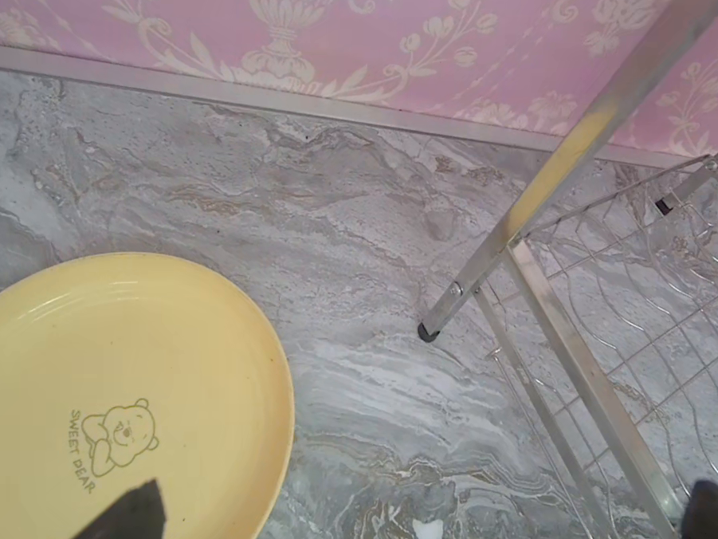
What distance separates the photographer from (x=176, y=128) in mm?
451

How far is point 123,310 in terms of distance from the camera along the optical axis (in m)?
0.373

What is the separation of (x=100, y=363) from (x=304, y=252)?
150mm

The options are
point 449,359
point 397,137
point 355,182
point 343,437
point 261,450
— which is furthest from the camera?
point 397,137

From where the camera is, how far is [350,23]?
44.4 centimetres

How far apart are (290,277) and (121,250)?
117 mm

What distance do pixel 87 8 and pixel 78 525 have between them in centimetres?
34.8

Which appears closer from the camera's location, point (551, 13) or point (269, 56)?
point (551, 13)

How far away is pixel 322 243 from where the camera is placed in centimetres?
43.7

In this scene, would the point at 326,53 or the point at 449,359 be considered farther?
the point at 326,53

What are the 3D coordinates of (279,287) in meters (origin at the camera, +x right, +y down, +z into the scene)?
(-0.056, 0.010, 0.415)

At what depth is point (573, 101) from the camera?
0.523 metres

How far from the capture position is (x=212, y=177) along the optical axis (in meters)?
0.440

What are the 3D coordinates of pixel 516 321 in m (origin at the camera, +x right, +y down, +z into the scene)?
(0.135, 0.039, 0.446)

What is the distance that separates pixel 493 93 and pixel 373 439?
12.89 inches

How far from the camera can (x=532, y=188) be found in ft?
0.834

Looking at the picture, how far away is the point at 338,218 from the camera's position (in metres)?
0.449

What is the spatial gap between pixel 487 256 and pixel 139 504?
0.243m

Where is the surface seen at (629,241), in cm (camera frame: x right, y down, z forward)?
(27.3, -2.6, 50.9)

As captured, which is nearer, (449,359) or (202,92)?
(449,359)

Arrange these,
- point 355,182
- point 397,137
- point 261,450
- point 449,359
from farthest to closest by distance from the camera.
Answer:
1. point 397,137
2. point 355,182
3. point 449,359
4. point 261,450

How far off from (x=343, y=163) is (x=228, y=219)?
0.110 meters

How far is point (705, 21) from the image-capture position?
0.523ft
